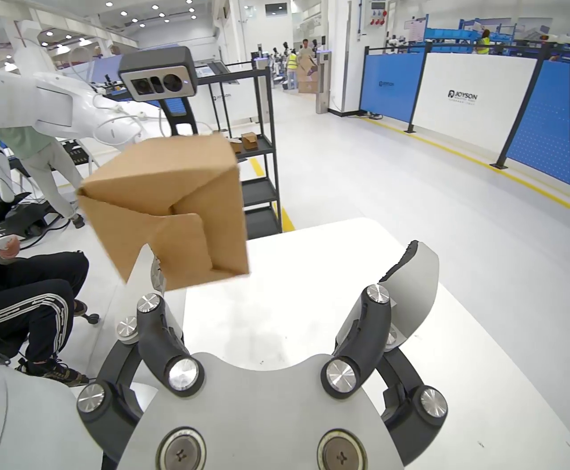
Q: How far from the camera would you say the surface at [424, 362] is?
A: About 0.36 m.
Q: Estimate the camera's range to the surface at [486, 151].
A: It's roughly 2.24 m from the lens.
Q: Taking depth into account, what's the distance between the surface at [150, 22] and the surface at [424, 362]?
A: Somewhere around 6.81 m.
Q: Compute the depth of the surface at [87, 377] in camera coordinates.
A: 1.07 m from the camera.
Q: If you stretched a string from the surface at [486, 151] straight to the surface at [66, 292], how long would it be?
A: About 3.84 m.
